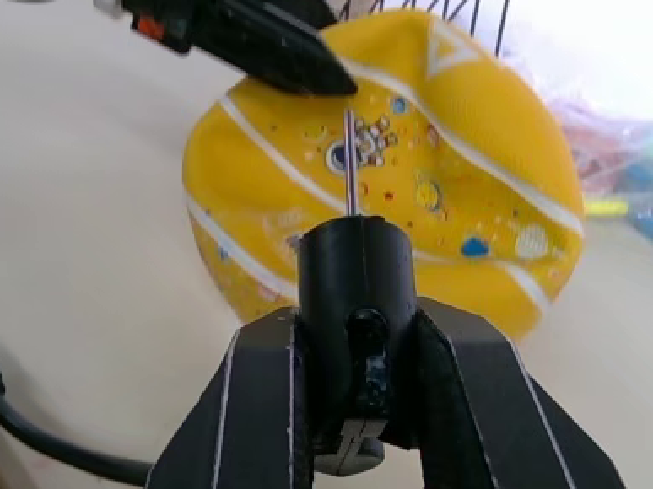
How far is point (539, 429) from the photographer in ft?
0.218

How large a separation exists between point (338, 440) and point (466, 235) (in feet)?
0.676

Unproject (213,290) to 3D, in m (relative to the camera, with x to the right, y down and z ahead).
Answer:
(-0.061, 0.025, 0.354)

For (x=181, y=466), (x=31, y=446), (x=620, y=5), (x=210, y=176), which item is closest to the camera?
(x=181, y=466)

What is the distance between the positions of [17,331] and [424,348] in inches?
10.34

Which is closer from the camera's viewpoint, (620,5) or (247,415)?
(247,415)

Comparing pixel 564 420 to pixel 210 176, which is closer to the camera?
pixel 564 420

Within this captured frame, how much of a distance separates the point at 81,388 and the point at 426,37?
0.694 ft

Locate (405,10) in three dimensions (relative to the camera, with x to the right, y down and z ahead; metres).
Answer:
(0.034, -0.101, 0.295)

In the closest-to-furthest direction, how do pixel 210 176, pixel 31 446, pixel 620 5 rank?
pixel 31 446 < pixel 210 176 < pixel 620 5

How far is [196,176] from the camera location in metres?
0.292

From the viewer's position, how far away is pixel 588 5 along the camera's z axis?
2.460 ft

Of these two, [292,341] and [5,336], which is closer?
[292,341]

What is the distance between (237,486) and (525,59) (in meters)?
0.809

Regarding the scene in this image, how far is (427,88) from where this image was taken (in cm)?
28.8

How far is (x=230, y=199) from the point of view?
28.9 cm

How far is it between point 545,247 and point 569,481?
0.675 feet

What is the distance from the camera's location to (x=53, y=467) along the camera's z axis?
0.246 m

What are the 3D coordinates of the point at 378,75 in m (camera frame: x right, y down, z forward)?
(0.023, -0.075, 0.302)

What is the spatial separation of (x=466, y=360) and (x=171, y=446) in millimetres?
34

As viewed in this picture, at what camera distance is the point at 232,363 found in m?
0.078

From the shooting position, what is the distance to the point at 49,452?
0.245 meters

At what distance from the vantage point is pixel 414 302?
92 millimetres
